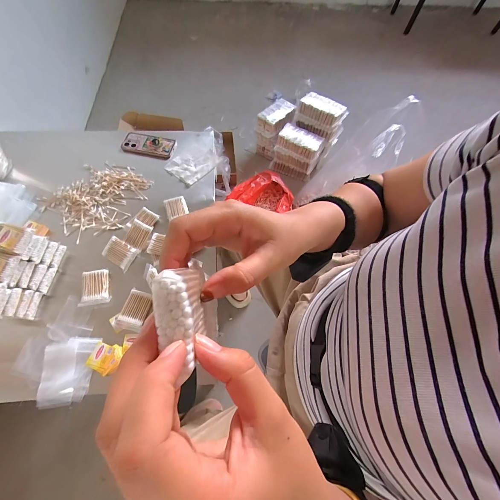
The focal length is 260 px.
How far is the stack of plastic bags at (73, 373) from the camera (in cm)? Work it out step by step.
Opposite edges: (69, 338), (69, 404)
Physical span ~ 13.9 cm
Span in pixels = 404 - 338 = 66 px
Depth = focal length * physical span / span in pixels = 260 * 13.9 / 66 = 54.8 cm
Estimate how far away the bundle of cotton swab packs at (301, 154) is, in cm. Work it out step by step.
Opposite edges: (306, 129), (286, 175)
Physical span ~ 25.8 cm
Span in pixels = sqrt((306 - 286)**2 + (175 - 129)**2) = 50 px
Depth = focal length * physical span / span in pixels = 260 * 25.8 / 50 = 134.2 cm
